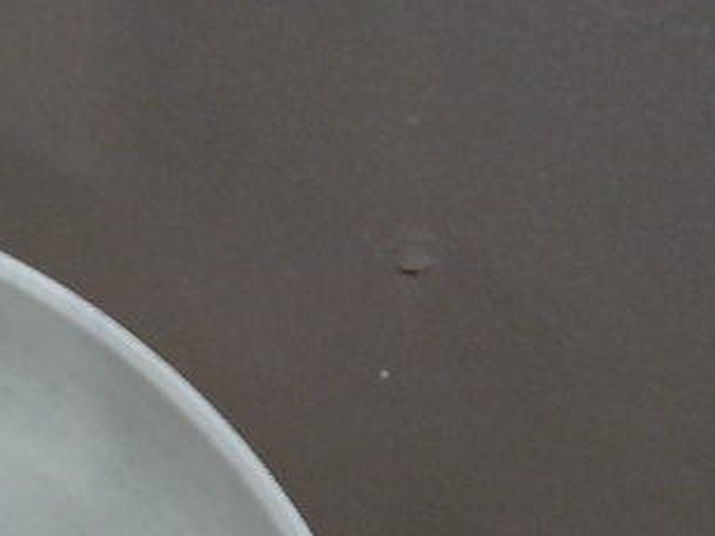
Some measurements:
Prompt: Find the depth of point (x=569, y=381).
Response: Approximately 6.1 inches

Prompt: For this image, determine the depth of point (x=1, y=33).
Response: Approximately 6.5 inches

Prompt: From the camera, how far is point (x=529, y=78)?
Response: Approximately 6.2 inches

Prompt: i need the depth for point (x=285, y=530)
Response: Approximately 6.0 inches

